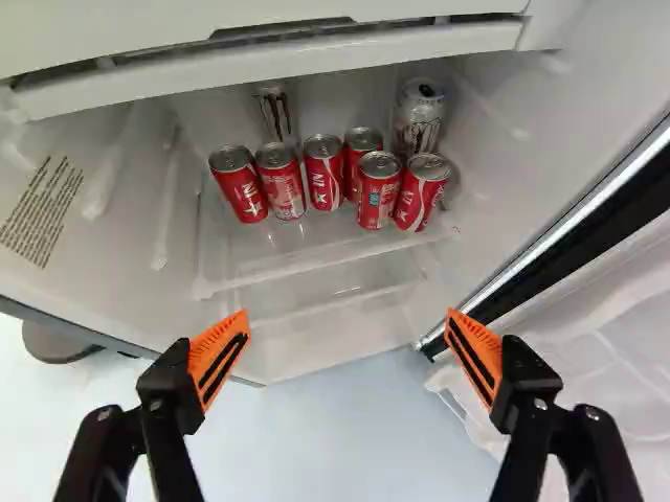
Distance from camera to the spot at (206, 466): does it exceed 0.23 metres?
Yes

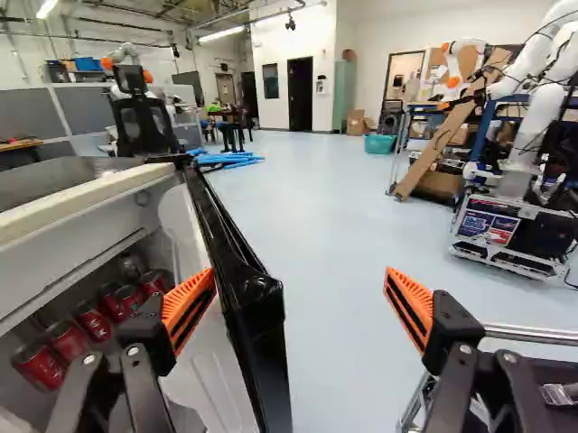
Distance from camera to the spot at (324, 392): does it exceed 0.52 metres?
Yes

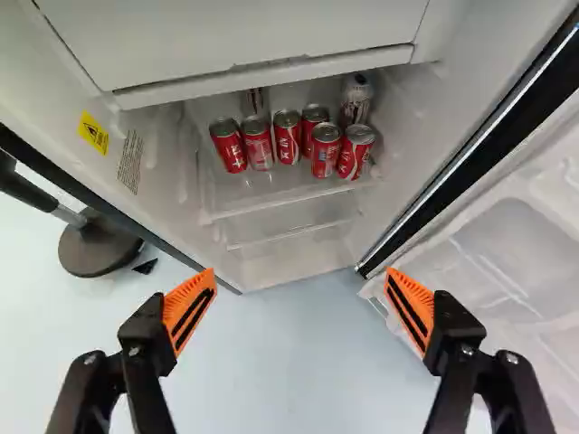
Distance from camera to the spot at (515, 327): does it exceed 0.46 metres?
No

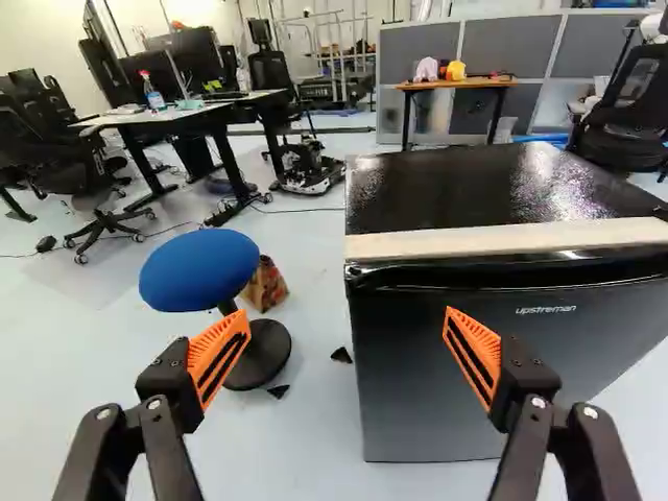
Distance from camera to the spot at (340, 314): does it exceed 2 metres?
No

